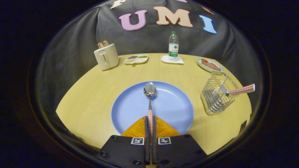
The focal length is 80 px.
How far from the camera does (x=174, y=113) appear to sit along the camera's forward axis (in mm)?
180

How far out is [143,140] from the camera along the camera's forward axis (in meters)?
0.061

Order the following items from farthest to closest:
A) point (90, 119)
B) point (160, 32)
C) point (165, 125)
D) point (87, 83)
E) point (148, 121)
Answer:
point (160, 32) → point (87, 83) → point (90, 119) → point (148, 121) → point (165, 125)

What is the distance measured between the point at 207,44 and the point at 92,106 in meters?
1.010

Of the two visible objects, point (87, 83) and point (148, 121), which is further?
point (87, 83)

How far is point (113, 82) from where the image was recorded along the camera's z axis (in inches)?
12.43

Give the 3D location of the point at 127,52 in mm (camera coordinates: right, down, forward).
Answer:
(-257, -436, 730)

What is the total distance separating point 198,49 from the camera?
0.565m

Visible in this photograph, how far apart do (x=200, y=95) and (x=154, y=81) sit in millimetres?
170

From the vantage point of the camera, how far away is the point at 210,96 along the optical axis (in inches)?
6.38

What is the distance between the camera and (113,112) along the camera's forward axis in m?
0.169

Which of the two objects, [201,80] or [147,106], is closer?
[147,106]

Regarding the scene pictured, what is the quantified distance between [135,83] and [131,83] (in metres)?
0.018

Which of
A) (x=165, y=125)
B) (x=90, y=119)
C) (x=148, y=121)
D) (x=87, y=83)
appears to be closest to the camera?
(x=165, y=125)

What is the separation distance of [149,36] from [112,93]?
675mm

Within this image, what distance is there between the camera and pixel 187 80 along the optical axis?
11.49 inches

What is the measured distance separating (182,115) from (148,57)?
52.2 centimetres

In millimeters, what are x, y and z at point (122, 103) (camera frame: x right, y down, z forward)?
(-83, 56, 207)

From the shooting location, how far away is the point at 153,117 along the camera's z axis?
12.6 cm

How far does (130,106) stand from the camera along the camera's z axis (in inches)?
8.01

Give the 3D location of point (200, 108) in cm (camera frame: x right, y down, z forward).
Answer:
(14.6, 7.3, 18.5)

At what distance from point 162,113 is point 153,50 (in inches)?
27.85
